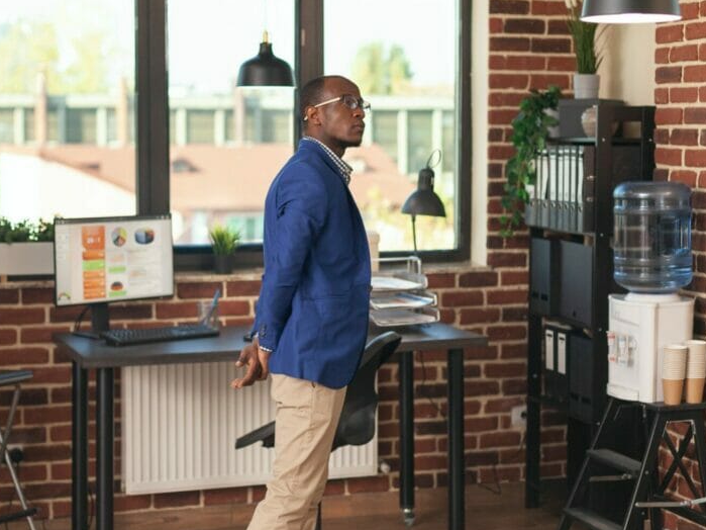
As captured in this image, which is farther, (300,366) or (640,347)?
(640,347)

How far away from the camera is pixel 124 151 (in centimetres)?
553

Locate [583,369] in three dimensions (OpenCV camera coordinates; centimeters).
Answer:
(93, 42, 529)

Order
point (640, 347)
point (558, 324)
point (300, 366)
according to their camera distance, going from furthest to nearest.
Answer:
1. point (558, 324)
2. point (640, 347)
3. point (300, 366)

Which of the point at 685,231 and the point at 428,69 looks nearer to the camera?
the point at 685,231

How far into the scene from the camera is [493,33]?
577 cm

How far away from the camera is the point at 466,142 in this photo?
5953 mm

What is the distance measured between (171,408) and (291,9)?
1783 mm

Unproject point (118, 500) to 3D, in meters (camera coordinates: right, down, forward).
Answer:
(-0.97, 0.98, 5.45)

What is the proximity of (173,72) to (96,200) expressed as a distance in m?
0.64

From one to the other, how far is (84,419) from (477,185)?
2.07 m

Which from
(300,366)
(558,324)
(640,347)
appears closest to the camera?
(300,366)

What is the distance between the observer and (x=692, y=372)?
467cm

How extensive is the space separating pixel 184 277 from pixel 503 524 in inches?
66.2

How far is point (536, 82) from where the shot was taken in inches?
231

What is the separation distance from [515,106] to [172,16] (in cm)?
157

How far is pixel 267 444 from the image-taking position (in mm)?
4503

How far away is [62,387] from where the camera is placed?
5.34m

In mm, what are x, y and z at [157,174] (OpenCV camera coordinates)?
(-834, -385, 5550)

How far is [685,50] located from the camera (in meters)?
4.93

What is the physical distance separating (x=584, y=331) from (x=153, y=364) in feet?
5.98

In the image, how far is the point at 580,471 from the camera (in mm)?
5274
